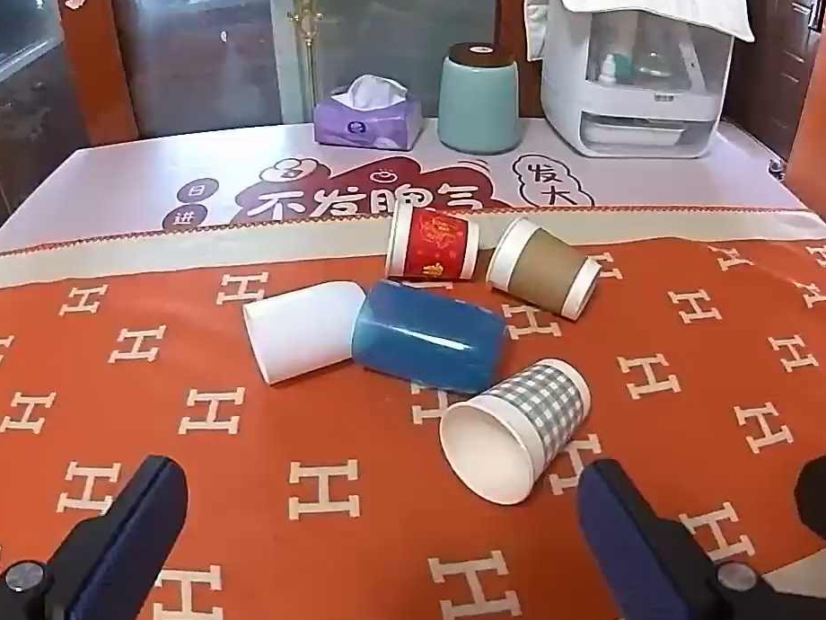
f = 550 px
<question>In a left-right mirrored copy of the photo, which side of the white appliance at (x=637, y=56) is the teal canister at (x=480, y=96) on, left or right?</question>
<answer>Right</answer>
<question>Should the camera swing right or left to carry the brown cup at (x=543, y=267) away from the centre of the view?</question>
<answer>Left</answer>
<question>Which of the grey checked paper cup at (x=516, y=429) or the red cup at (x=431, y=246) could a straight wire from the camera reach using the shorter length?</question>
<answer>The grey checked paper cup</answer>
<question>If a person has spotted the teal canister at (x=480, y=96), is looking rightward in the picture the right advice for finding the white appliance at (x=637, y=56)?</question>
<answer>Yes</answer>
